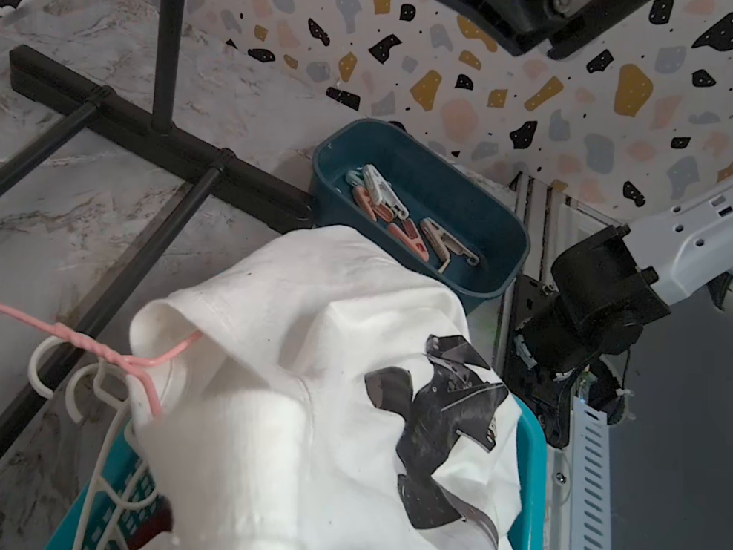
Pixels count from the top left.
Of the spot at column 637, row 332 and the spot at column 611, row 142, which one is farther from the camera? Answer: Looking at the spot at column 611, row 142 and the spot at column 637, row 332, the one further back is the spot at column 611, row 142.
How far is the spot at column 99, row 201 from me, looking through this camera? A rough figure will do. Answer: The camera sees the spot at column 99, row 201 at a depth of 478 mm.
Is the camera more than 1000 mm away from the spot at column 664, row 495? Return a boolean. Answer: False
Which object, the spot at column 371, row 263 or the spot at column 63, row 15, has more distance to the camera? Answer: For the spot at column 371, row 263 versus the spot at column 63, row 15, the deeper object is the spot at column 63, row 15.
